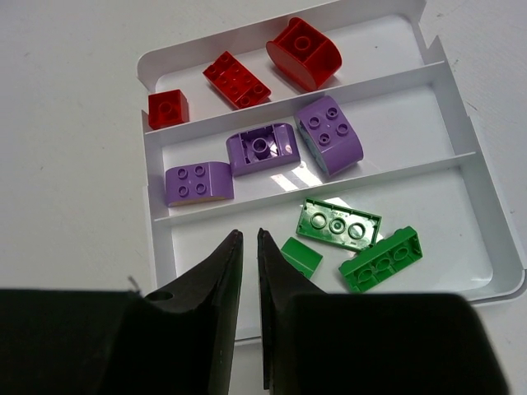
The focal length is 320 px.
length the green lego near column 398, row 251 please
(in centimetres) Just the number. 6.4
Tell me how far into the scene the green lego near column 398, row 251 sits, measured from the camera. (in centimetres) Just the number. 24.7
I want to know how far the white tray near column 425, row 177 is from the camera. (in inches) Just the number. 10.8
